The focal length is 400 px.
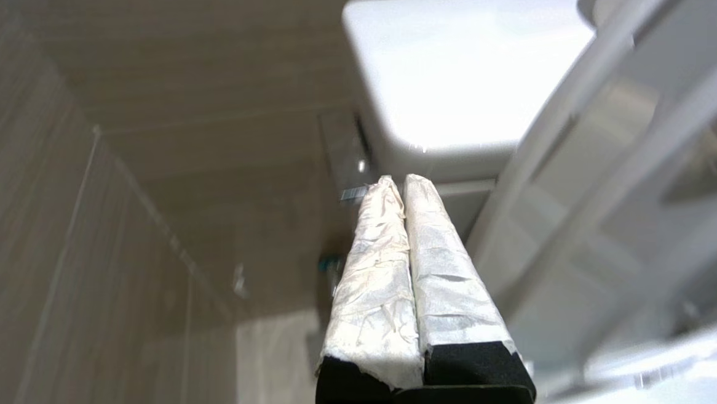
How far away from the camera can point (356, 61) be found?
10.16 inches

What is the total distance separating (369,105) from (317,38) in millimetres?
212

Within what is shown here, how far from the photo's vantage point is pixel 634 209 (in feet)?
0.511

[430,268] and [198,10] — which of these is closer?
[430,268]

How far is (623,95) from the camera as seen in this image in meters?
0.146

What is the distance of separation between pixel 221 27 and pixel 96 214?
22.7 centimetres

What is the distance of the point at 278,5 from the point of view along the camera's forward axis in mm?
378

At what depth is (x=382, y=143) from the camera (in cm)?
22.0

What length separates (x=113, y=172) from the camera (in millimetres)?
459

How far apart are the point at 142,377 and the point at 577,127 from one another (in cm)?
49.5

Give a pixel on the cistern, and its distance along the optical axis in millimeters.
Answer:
(465, 78), 237 millimeters

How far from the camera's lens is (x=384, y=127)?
21.7cm

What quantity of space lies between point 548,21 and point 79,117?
1.438 feet

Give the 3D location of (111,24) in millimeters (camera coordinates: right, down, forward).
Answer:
(-220, -158, 359)

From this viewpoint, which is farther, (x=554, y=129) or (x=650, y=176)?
(x=554, y=129)

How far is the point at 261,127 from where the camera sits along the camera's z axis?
19.09 inches

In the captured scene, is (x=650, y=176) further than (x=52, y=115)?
No

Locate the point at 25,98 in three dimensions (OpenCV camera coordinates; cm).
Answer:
(-27.3, -8.5, 32.9)
